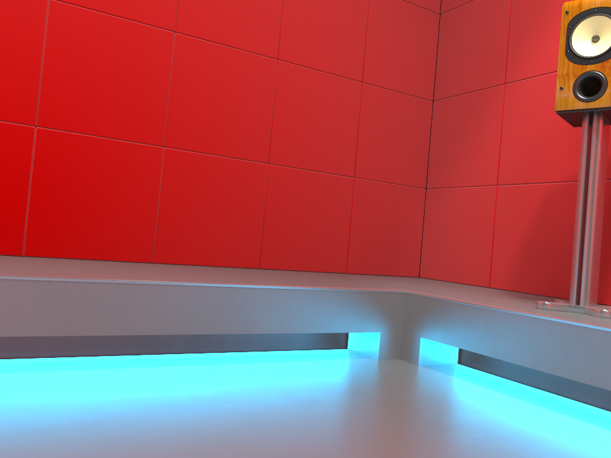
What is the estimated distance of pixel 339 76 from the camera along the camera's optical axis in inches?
112

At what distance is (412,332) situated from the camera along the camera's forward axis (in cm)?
201

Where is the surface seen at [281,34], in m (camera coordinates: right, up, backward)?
(-0.12, 0.93, -2.67)

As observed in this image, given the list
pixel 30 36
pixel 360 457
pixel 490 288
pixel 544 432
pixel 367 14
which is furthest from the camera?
pixel 367 14

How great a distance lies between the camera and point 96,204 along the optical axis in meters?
2.27

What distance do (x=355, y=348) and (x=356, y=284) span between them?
249 millimetres

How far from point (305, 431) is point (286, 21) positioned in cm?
206

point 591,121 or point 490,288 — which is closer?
point 591,121

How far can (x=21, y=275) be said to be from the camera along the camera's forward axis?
56.1 inches

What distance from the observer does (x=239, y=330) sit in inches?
68.2

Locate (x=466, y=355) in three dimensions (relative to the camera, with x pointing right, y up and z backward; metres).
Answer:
(0.59, -0.46, -2.05)

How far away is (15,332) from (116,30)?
138 cm

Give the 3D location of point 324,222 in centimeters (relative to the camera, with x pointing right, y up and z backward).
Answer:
(9, 3, -283)

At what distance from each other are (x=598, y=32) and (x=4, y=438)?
1.94 m

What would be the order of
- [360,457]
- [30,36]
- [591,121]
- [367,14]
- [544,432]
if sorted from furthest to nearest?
[367,14] → [30,36] → [591,121] → [544,432] → [360,457]

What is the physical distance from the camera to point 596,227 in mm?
1798

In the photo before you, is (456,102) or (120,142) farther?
(456,102)

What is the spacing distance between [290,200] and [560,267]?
1244 mm

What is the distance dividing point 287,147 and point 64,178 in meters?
1.01

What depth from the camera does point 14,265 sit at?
1.73 m

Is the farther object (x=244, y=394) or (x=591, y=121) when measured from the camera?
(x=591, y=121)

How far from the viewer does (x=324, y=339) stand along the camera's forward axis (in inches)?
83.8

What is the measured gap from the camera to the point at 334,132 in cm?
285
